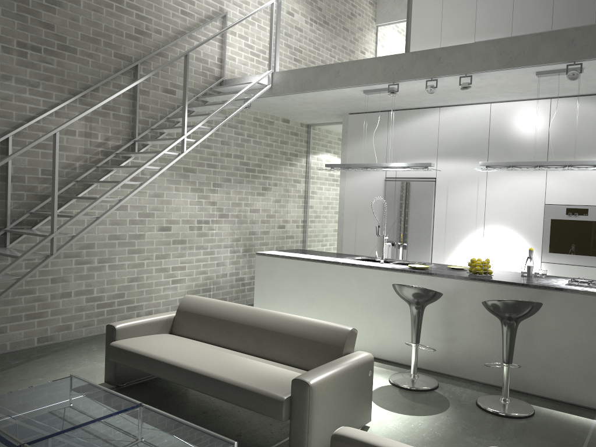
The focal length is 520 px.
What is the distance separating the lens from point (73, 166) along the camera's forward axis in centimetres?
559

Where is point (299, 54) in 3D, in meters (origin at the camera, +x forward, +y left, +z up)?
(8.74, -0.03, 2.85)

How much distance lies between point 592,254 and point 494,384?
227 cm

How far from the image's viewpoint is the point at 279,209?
336 inches

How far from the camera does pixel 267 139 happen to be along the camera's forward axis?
8.18m

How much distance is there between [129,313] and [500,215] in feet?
15.6

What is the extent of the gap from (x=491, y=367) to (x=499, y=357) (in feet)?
0.41

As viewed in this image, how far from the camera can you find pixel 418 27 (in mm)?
9404

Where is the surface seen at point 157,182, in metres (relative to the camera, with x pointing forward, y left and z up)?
(6.51, 1.76, 0.51)

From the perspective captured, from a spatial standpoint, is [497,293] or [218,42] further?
[218,42]

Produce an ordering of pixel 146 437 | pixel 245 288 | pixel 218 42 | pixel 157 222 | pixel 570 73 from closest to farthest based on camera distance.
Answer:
pixel 146 437 → pixel 570 73 → pixel 157 222 → pixel 218 42 → pixel 245 288

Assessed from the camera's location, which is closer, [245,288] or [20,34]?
[20,34]

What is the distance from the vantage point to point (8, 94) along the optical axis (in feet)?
16.4

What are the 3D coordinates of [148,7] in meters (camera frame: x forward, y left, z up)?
(6.25, 1.80, 2.60)

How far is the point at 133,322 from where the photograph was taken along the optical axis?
440cm

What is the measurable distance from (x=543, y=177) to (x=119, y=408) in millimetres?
5320

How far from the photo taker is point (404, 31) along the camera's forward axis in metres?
10.5

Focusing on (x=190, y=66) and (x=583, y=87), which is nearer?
(x=583, y=87)

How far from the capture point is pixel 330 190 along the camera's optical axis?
28.8 ft

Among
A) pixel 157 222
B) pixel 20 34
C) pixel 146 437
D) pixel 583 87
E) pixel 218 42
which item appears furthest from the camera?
pixel 218 42

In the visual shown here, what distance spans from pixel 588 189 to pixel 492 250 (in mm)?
1301

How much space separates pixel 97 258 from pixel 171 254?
1071 mm

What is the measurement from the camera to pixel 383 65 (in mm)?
5820
